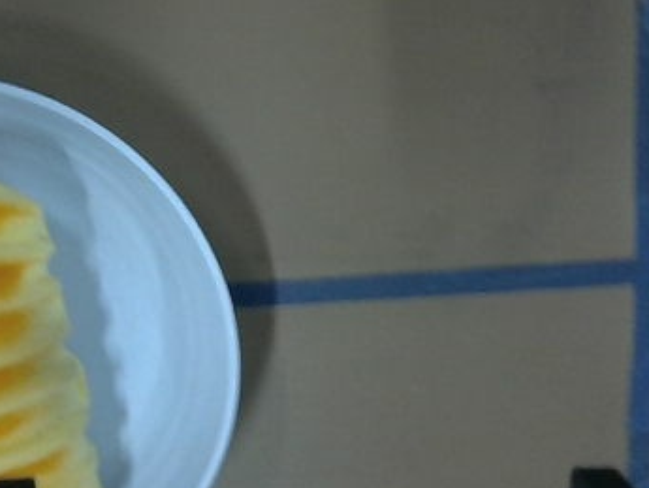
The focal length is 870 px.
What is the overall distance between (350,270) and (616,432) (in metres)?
0.12

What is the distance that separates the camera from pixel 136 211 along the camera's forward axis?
299 mm

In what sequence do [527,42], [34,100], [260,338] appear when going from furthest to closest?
1. [260,338]
2. [527,42]
3. [34,100]

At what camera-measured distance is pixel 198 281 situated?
0.30 metres

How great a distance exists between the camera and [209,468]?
11.92 inches

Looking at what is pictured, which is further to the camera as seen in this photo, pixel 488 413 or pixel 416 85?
pixel 488 413

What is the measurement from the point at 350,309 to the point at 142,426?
88 mm

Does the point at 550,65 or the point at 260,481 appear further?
the point at 260,481

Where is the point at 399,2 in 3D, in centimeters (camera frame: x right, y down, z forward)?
(2.5, -8.1, 29.2)

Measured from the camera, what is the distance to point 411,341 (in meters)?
0.33

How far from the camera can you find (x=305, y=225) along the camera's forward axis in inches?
12.27

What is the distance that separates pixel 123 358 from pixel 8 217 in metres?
0.07

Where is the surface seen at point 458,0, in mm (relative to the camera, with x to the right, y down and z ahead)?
(44, -81, 292)

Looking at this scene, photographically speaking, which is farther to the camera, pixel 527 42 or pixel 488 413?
pixel 488 413

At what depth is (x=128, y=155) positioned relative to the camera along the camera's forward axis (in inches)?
10.99

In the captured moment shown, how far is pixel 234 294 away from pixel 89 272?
5.3cm

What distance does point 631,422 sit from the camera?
1.109 feet

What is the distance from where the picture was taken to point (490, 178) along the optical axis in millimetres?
310

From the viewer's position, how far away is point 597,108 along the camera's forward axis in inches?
12.01

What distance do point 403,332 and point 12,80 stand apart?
166 mm

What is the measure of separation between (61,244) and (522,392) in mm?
176

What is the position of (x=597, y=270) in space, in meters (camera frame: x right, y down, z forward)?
(0.095, 0.009, 0.321)

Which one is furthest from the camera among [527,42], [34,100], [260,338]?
[260,338]
